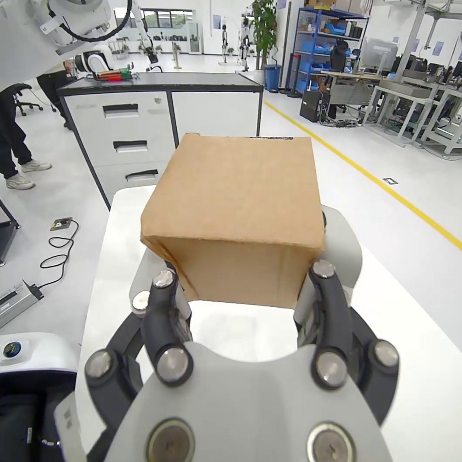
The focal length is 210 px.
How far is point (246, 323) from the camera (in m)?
0.362
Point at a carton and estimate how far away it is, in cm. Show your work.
Location: (233, 192)
Endpoints: (141, 218), (323, 223)
Size in pixels = √((323 − 141)² + (223 − 218)²) = 182 px
Real size ≈ 8.0 cm
Distance = focal length × real size ÷ size in pixels = 210 × 8.0 ÷ 182 = 9.2 cm
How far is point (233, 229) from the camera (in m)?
0.089
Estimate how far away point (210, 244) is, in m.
0.091
